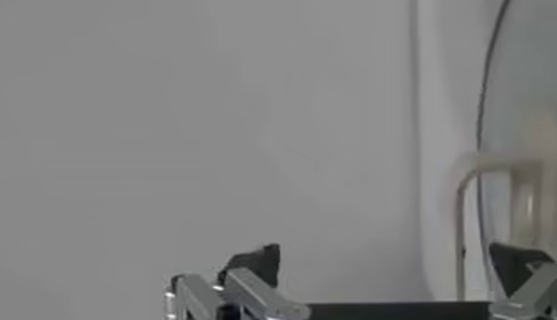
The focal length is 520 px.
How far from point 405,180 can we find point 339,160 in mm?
80

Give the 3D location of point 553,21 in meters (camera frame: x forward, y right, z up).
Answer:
(0.234, 0.133, 0.067)

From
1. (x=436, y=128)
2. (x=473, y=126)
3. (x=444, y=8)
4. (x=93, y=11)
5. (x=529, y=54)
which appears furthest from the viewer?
(x=93, y=11)

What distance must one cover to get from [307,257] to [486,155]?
329 mm

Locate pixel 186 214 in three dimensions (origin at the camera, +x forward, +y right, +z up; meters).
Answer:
(0.614, -0.100, -0.060)

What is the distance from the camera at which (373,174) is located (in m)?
0.592

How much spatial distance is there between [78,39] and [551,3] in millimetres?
461

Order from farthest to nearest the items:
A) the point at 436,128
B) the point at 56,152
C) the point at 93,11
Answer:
1. the point at 56,152
2. the point at 93,11
3. the point at 436,128

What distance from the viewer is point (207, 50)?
1.811 ft

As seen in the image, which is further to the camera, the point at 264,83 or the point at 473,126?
the point at 264,83

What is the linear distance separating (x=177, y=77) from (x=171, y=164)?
0.097 meters

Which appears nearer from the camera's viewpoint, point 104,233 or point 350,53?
point 350,53

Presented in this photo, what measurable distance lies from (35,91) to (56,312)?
0.262 meters

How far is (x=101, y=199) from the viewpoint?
0.610 metres

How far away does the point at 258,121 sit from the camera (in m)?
0.576

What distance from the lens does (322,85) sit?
56.1cm

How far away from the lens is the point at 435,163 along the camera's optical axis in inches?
19.60

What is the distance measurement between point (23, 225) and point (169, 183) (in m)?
0.166

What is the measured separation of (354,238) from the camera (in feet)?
2.031

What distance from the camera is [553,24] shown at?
235mm

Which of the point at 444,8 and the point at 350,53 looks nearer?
the point at 444,8

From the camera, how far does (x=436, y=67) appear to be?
0.461 meters

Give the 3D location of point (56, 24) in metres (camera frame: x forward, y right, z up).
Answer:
(0.548, -0.218, 0.135)
